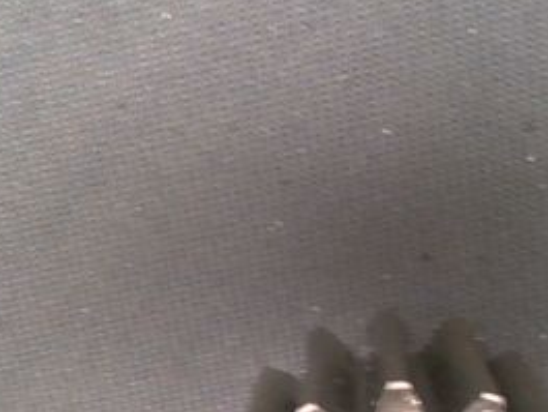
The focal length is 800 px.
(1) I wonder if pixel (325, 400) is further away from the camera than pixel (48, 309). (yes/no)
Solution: no
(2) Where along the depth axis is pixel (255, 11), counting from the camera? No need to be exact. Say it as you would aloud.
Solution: nine centimetres
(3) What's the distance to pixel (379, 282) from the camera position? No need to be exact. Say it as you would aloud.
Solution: ten centimetres
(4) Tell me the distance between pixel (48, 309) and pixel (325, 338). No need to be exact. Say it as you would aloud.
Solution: three centimetres
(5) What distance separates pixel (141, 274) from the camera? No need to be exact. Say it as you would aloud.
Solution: ten centimetres
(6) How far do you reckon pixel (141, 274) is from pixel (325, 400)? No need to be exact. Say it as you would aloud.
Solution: three centimetres
